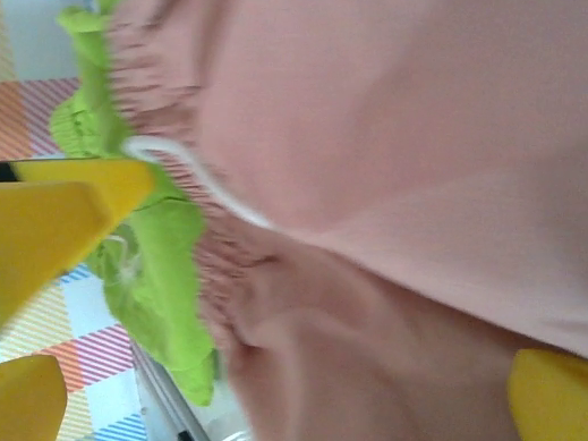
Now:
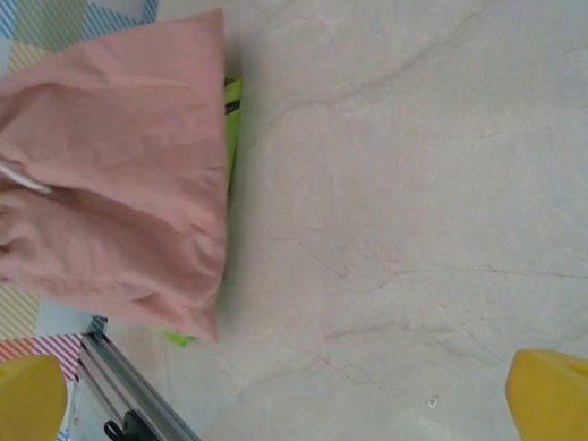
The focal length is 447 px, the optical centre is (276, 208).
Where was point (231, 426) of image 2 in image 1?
out of view
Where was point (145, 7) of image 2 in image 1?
out of view
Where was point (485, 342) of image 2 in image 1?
out of view
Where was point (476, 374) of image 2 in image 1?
out of view
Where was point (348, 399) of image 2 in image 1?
out of view
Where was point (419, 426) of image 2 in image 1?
out of view
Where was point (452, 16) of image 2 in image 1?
out of view
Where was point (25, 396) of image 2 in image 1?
on the gripper
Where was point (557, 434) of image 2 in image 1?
on the gripper
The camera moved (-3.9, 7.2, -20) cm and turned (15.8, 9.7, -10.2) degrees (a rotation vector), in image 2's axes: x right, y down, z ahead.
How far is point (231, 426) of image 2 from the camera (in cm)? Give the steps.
Same point in image 1: out of view, so can't triangulate
Estimated depth: about 42.3 cm
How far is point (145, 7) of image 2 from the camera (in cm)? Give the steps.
Same point in image 1: out of view, so can't triangulate
Estimated depth: about 71.3 cm
